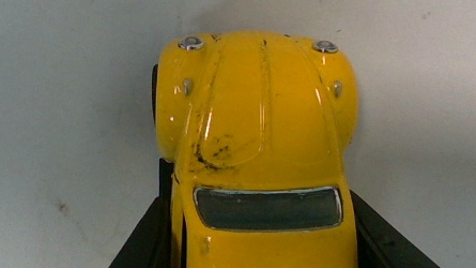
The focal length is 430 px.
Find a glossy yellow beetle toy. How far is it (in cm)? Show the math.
Pixel: (256, 108)
Endpoints: (171, 196), (350, 196)
Size in the image = 350 - 171 = 179 px
Real size ≈ 3.5 cm
Distance from the camera = focal length * real size / size in the image = 430 * 3.5 / 179 = 8.4 cm
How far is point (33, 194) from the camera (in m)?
0.110
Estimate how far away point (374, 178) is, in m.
0.119
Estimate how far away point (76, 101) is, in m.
0.111
